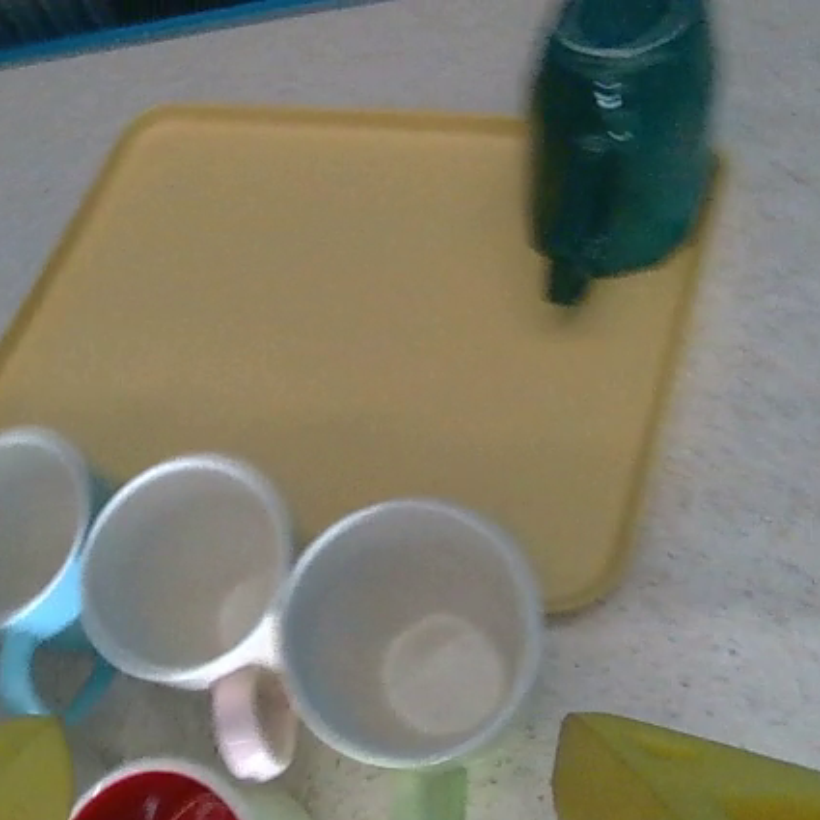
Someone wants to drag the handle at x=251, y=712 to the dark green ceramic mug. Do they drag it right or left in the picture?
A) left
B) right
B

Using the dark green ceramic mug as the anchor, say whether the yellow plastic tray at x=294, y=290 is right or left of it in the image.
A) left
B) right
A

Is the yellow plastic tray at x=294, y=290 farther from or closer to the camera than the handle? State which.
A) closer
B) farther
B

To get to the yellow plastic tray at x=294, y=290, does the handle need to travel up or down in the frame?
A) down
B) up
B

